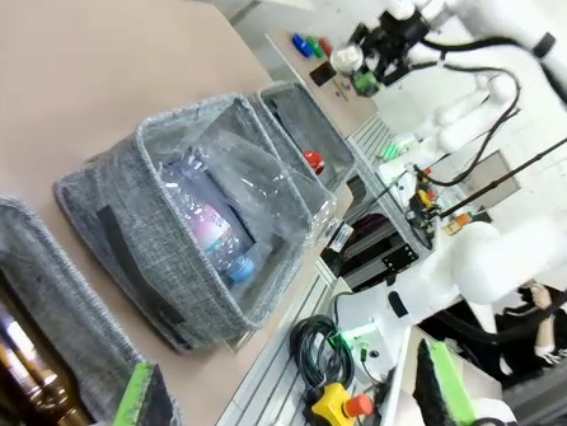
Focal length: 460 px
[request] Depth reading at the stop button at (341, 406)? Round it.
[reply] Around 75 centimetres.
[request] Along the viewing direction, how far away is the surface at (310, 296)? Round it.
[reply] Around 99 centimetres.
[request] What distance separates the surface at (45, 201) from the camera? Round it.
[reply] Around 41 centimetres.
